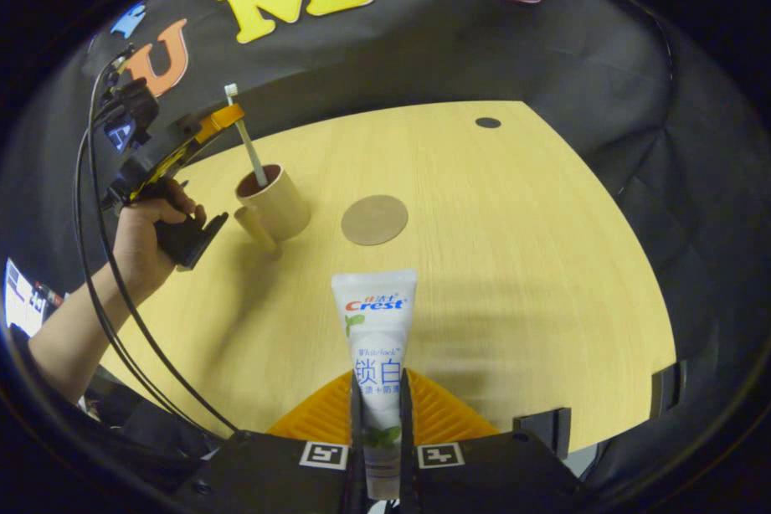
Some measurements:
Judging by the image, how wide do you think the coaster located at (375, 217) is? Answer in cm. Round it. 9
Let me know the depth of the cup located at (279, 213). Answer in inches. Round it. 14
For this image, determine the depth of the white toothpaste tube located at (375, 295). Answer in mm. 141
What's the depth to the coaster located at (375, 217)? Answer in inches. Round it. 15
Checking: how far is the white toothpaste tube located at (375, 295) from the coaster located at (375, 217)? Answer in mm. 253
